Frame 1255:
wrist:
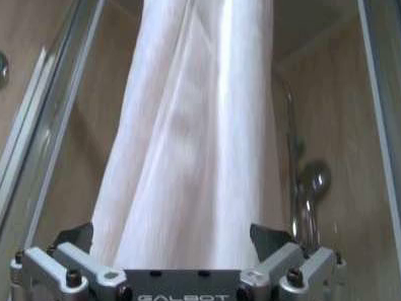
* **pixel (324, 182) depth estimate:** 1.12 m
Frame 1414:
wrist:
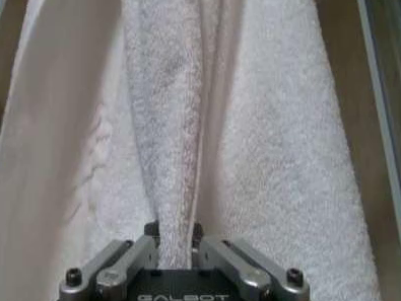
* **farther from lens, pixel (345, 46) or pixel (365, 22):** pixel (345, 46)
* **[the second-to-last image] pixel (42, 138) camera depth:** 0.56 m
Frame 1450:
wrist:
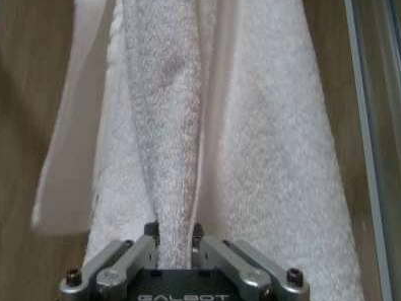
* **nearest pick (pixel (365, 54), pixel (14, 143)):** pixel (365, 54)
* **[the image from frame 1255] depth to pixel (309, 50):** 1.36 m
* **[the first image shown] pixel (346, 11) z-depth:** 1.24 m
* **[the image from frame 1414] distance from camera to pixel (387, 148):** 0.42 m
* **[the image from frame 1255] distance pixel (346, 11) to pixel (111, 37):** 0.87 m
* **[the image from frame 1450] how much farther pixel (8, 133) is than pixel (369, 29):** 0.31 m
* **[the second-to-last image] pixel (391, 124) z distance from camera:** 0.44 m
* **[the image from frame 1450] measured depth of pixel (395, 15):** 0.51 m
